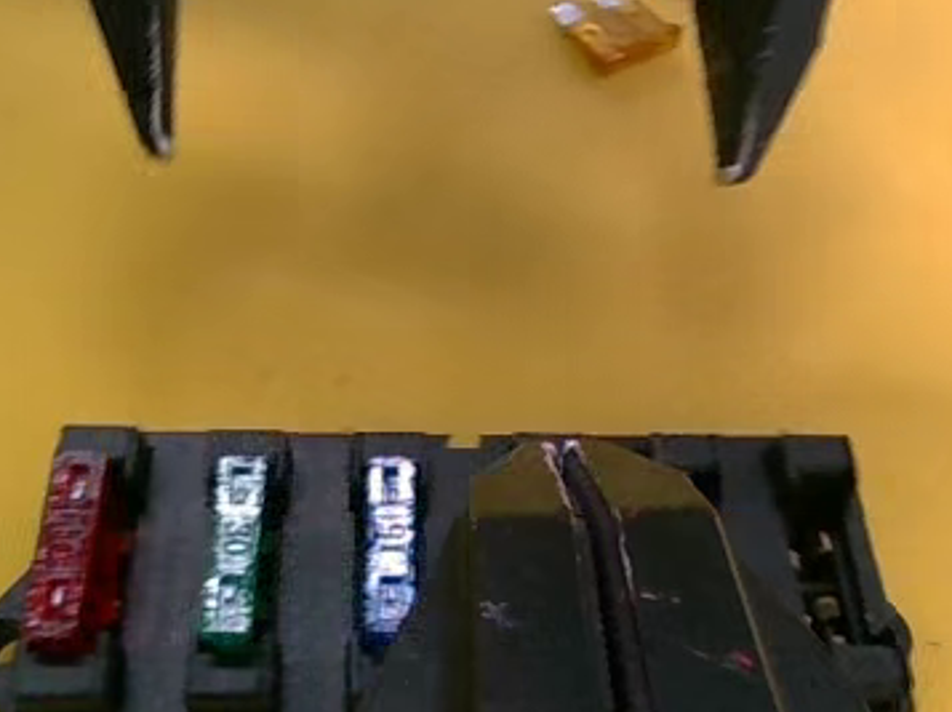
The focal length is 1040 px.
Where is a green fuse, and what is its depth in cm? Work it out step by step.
Location: (236, 604)
Endpoints: (227, 660), (250, 456)
Size in pixels = √((250 − 227)² + (660 − 456)²) = 205 px
Real size ≈ 2.0 cm
Depth = focal length × real size / size in pixels = 1040 × 2.0 / 205 = 10.1 cm
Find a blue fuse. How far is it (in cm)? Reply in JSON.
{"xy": [390, 476], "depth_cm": 10.5}
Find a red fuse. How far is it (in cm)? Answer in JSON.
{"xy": [76, 564], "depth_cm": 10.0}
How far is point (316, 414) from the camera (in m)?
0.13
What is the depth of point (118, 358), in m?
0.14
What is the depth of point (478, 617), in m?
0.07
